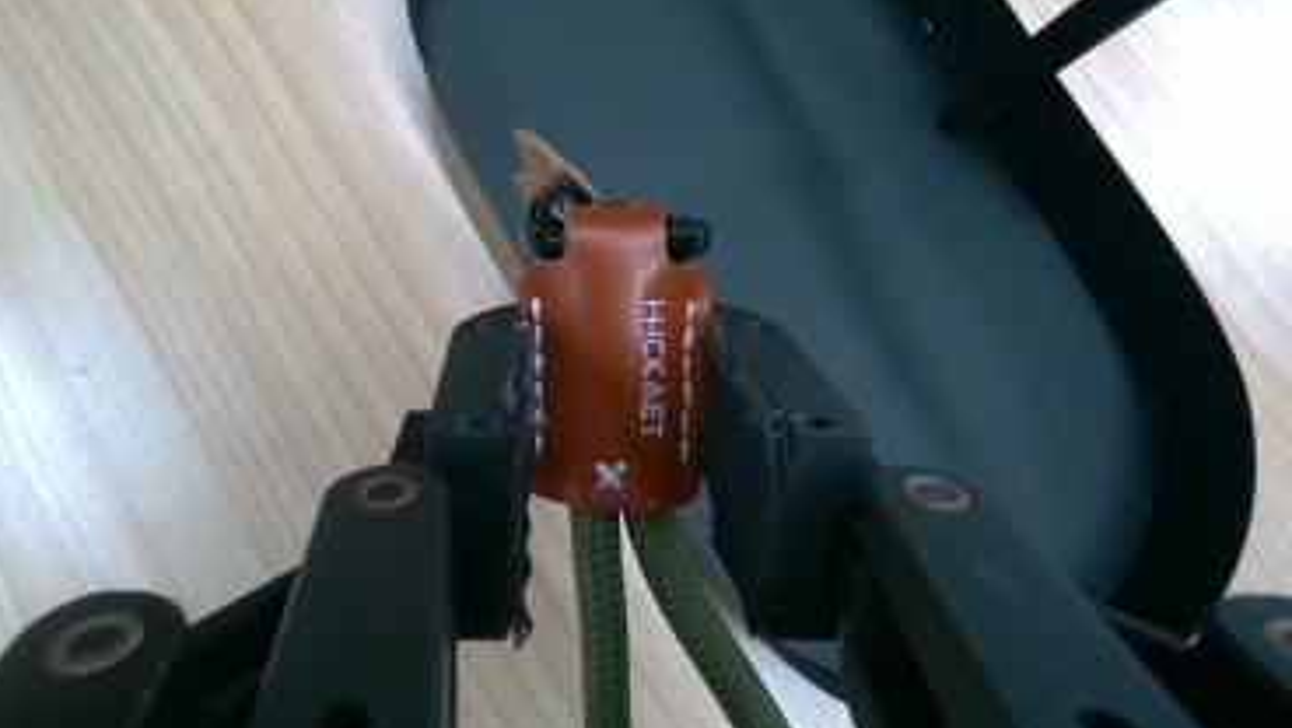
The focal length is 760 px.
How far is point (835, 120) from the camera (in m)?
0.238
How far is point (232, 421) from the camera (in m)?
0.223
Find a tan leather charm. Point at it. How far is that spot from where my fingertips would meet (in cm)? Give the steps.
Where the fingertips would meet: pixel (608, 369), depth ≈ 11.2 cm
Tan leather charm: pixel (614, 302), depth ≈ 8.6 cm
Forward = object depth − fingertip depth = 8.6 − 11.2 = -2.6 cm
Right of the fingertips ≈ -0.1 cm
Down from the fingertips ≈ -0.9 cm
Total distance = √(forward² + right² + down²) = √((-2.6)² + (-0.1)² + (-0.9)²) = 2.8 cm
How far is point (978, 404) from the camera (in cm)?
22.7
